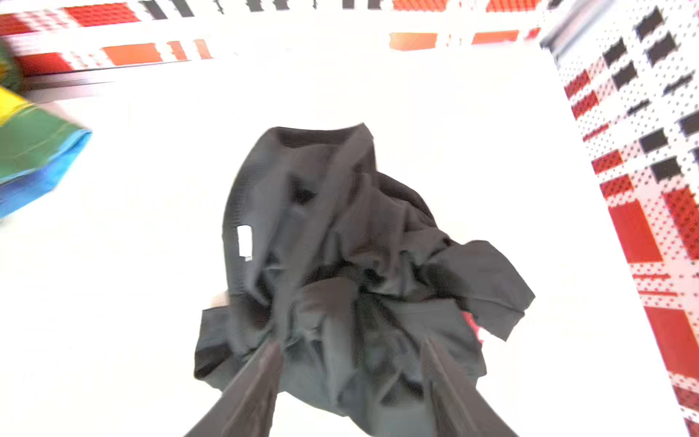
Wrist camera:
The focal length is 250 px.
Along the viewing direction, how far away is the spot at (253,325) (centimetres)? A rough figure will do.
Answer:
18 cm
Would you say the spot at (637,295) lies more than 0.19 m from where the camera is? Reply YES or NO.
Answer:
YES
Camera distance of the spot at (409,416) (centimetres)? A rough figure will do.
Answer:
15 cm
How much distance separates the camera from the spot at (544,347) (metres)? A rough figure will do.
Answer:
0.23 m
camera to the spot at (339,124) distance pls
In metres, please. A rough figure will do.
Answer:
0.28 m
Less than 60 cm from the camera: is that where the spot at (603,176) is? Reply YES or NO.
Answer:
YES
